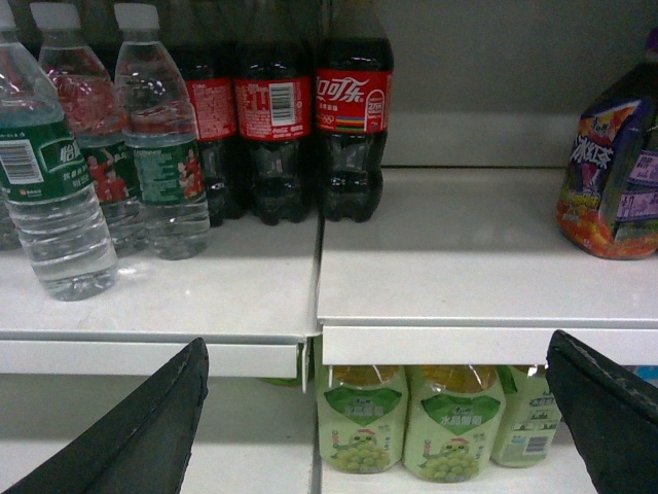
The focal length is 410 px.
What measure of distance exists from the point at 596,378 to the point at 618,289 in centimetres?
33.2

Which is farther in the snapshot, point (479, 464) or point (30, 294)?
point (479, 464)

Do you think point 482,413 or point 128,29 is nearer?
point 128,29

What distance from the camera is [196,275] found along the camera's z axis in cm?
39.2

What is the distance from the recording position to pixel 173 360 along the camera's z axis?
8.8 cm

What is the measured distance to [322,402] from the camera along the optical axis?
428 millimetres

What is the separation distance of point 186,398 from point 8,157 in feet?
0.97

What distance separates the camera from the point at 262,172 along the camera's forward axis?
0.44 m

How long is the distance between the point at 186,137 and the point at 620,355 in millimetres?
405

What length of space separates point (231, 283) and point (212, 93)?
19.0 centimetres

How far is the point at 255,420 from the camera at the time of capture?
54.9 centimetres

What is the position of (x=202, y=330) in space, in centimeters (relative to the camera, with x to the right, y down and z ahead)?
(-10.6, 5.9, 32.6)

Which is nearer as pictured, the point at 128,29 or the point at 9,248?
the point at 128,29

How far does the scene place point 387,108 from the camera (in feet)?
1.38

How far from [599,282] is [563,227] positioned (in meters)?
0.08

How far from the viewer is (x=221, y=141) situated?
0.43m

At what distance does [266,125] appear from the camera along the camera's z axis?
0.41m

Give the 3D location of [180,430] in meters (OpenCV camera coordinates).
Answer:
(-0.032, 0.036, 0.084)

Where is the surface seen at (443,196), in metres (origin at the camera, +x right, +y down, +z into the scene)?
(0.140, -0.078, 0.536)

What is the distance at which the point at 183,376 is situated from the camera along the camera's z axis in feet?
0.28

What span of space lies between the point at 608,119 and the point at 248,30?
342 millimetres
